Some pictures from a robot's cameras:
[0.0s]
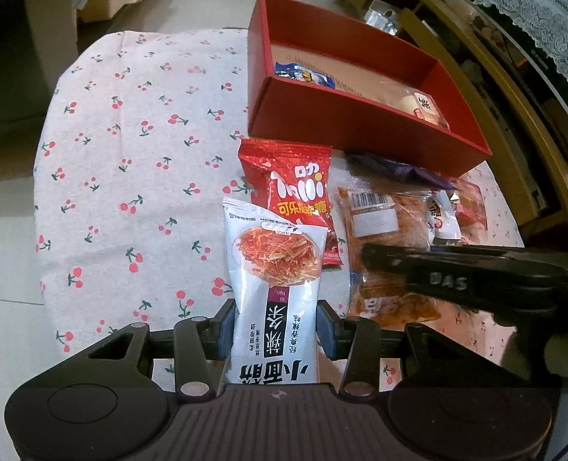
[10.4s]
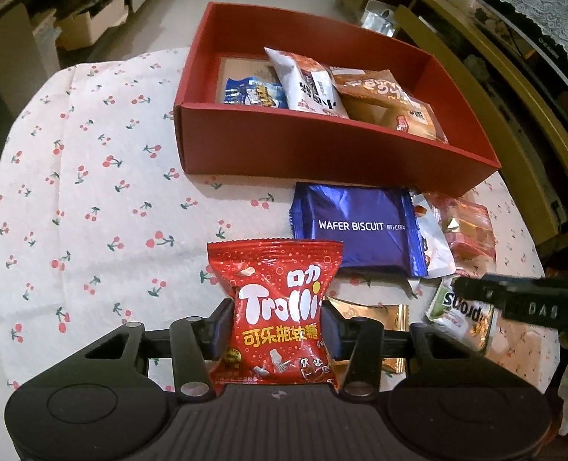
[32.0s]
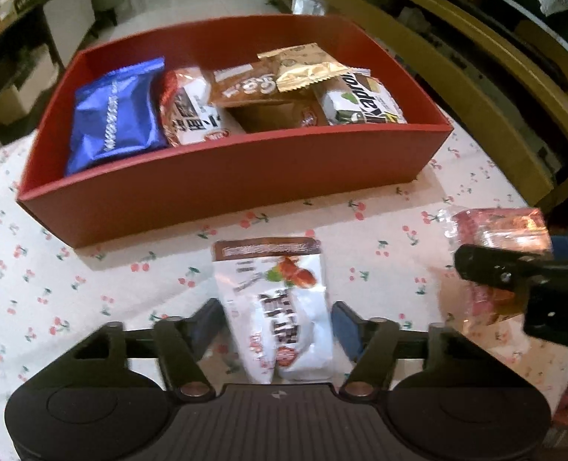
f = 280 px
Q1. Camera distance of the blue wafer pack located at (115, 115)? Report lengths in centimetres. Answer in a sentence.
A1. It's 14.4 centimeters away.

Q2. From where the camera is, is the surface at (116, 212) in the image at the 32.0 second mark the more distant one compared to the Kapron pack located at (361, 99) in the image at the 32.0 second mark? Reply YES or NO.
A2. NO

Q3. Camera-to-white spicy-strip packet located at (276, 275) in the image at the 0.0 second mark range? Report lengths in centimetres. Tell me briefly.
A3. Roughly 14.2 centimeters.

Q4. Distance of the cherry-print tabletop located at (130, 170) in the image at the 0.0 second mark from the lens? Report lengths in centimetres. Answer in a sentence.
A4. Its depth is about 18.9 centimeters.

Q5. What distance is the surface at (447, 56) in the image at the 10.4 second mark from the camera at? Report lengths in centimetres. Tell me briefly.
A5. 42.8 centimeters from the camera.

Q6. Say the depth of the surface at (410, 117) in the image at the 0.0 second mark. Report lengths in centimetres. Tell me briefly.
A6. Around 21.6 centimeters.

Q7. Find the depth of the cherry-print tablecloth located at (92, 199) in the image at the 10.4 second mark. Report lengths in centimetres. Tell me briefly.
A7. Roughly 17.3 centimeters.

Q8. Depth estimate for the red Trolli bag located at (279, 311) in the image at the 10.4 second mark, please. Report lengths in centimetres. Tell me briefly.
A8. Somewhere near 13.6 centimeters.

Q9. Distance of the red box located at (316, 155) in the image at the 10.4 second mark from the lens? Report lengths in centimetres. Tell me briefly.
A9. Depth: 19.3 centimeters.

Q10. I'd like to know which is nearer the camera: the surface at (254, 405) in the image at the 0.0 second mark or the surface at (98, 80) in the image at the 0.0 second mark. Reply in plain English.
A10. the surface at (254, 405) in the image at the 0.0 second mark

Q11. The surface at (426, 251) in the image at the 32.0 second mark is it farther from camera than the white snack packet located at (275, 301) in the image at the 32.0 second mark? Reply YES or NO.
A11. YES

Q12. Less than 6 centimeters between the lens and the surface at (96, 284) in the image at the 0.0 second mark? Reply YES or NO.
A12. NO

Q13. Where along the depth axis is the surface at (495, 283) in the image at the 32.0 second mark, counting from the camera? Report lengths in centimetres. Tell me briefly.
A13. Somewhere near 9.4 centimeters.

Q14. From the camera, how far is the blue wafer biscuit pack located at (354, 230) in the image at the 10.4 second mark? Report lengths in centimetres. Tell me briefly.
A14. 19.6 centimeters or so.

